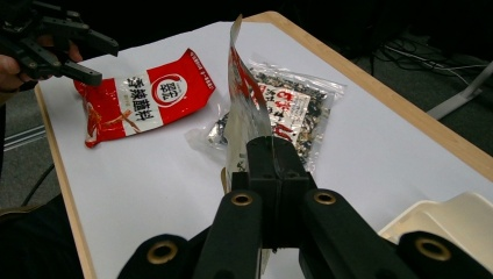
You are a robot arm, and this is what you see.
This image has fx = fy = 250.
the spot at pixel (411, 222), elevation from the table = 1.2 inches.
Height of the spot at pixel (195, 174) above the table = 0.0 inches.
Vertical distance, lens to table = 12.4 inches.
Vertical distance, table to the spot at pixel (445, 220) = 1.9 inches.
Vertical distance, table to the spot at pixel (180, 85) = 0.6 inches.
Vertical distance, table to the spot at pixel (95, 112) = 1.0 inches.
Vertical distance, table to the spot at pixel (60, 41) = 4.5 inches.
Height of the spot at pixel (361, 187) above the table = 0.0 inches.
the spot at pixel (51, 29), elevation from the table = 5.3 inches.
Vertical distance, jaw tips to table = 8.8 inches.
